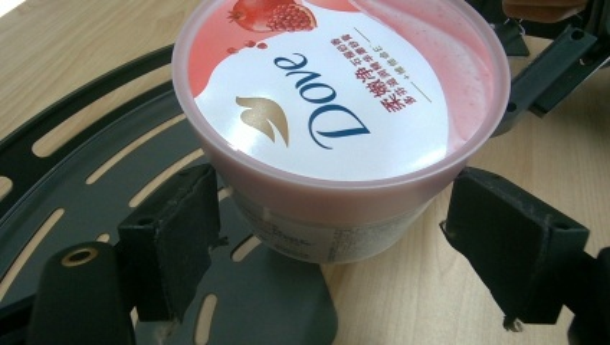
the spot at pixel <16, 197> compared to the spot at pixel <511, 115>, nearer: spot at pixel <511, 115>
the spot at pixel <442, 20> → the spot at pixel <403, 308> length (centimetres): 14.0
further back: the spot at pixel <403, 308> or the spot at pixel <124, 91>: spot at pixel <124, 91>
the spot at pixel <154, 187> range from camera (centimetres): 21.0
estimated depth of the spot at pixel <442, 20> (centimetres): 8.3
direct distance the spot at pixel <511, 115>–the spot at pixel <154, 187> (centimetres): 20.3
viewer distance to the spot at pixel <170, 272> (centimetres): 6.8
